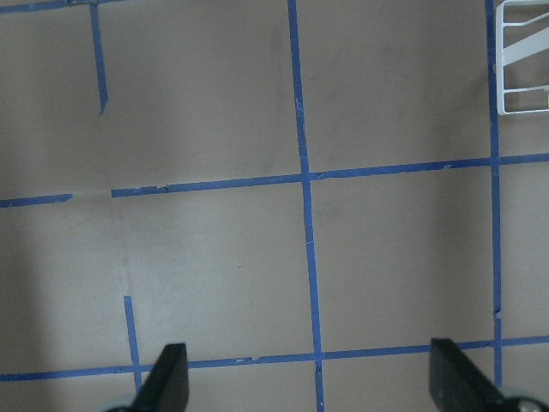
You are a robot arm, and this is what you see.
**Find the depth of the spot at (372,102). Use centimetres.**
Roughly 49.7 centimetres

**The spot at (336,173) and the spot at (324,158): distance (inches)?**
Roughly 1.0 inches

